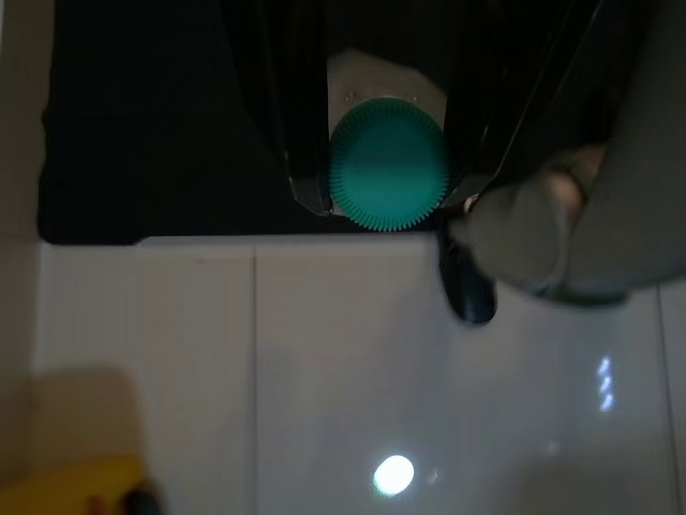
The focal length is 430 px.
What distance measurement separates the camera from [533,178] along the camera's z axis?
27.4cm

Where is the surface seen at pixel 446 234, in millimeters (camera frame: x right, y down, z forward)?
(136, -40, 561)

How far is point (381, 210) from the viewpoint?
0.302 ft

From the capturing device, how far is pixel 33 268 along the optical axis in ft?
1.84

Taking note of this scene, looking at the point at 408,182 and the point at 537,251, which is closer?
the point at 408,182

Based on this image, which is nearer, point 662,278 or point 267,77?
point 267,77

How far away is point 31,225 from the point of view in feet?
1.83

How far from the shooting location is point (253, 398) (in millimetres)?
574

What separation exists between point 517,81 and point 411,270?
0.52m

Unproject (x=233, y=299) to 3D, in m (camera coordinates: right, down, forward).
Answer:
(-0.150, 0.048, 0.579)

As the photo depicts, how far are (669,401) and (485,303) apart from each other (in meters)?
0.30

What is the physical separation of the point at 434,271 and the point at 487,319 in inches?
3.67

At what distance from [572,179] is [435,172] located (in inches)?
7.93

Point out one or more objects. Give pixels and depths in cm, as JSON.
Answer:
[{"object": "green cap", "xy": [387, 162], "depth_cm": 8.8}]

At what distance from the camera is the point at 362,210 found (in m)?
0.09

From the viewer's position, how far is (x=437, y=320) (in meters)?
0.59

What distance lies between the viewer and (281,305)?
23.03 inches

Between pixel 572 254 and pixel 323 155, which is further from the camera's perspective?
pixel 572 254
